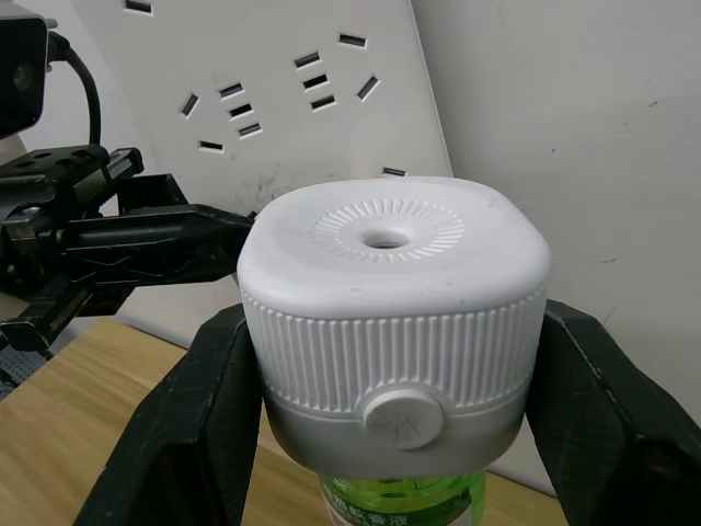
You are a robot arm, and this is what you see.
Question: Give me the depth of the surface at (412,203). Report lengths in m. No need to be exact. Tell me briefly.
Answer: Roughly 0.10 m from the viewpoint.

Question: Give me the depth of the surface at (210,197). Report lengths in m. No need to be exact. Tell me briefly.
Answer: Roughly 0.15 m from the viewpoint.

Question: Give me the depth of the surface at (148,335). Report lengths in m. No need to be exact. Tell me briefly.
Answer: Roughly 0.53 m from the viewpoint.

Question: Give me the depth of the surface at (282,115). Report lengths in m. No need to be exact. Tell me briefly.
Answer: Roughly 0.13 m from the viewpoint.

